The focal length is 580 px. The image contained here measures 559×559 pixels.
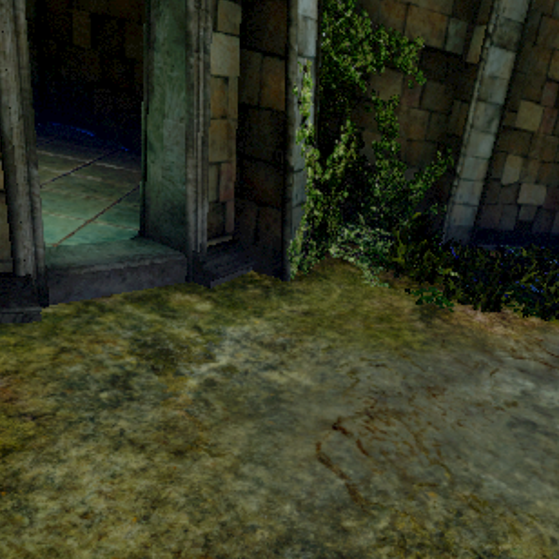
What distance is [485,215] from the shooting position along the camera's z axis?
10715 millimetres

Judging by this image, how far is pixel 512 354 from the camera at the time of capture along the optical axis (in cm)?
610

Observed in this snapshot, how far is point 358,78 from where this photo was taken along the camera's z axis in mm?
8664

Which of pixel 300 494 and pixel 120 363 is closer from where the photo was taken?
pixel 300 494

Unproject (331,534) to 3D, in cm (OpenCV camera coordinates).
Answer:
(30, 151, 322)

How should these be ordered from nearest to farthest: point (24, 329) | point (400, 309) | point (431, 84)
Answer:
point (24, 329) < point (400, 309) < point (431, 84)

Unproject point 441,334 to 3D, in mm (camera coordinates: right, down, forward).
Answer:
(1832, 632, 6327)

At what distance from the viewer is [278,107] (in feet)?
23.0

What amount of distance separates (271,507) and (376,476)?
0.82 meters

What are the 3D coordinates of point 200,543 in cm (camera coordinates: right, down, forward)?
(-43, 145, 306)

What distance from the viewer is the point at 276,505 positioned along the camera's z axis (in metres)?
3.41

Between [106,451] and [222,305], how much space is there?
2.94 meters

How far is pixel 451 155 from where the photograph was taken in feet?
31.8

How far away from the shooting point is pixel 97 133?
1357cm

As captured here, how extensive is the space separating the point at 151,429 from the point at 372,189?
610cm

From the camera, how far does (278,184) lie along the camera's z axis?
285 inches

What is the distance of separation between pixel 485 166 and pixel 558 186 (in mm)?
2472

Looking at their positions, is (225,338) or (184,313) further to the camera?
(184,313)

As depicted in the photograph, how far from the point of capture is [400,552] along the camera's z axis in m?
3.13

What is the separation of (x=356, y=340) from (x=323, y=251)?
2.07 meters

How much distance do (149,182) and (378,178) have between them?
3662 mm

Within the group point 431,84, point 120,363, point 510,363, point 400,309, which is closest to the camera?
point 120,363

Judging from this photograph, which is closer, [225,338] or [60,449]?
[60,449]
